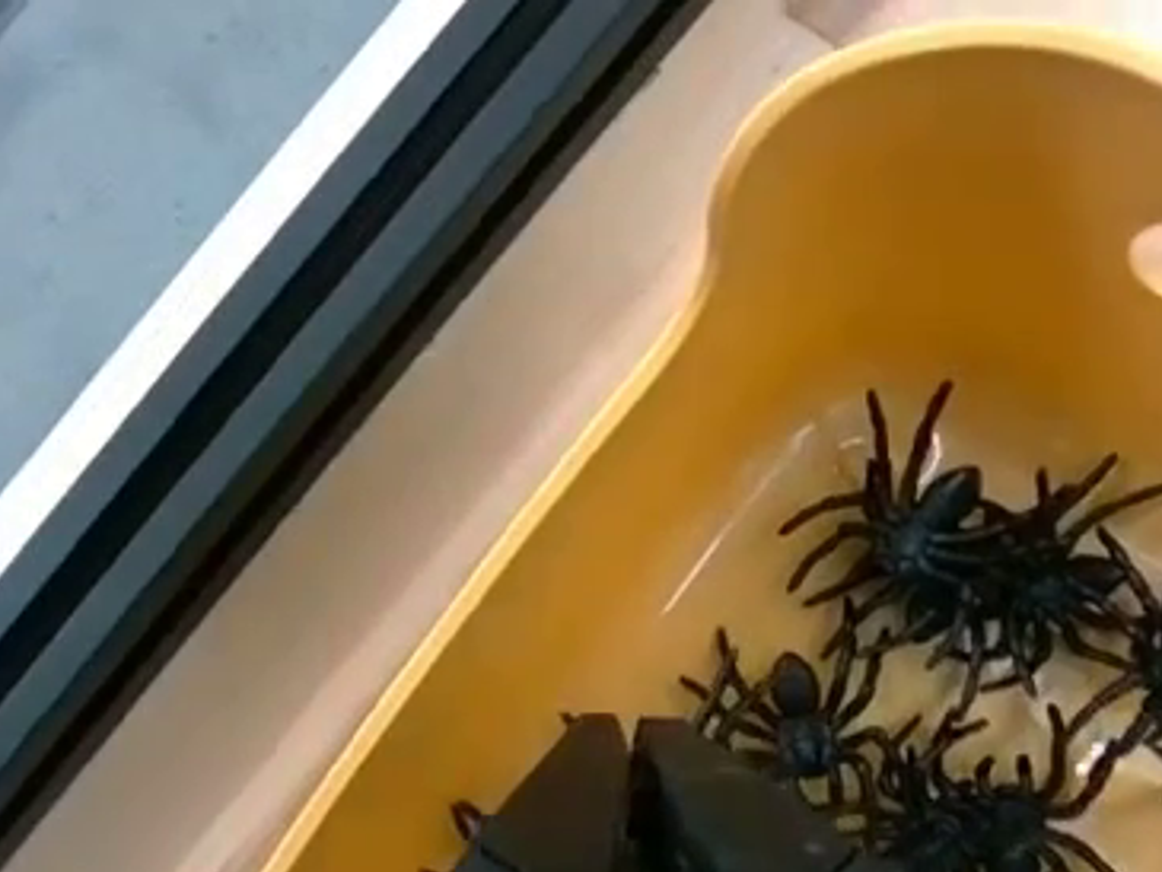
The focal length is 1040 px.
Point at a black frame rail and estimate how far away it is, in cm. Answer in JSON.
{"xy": [536, 65], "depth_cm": 14.3}
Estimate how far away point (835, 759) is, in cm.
13.0
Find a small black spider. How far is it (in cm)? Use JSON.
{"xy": [966, 832], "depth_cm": 12.7}
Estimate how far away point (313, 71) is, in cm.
108.8
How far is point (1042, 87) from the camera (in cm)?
8.7
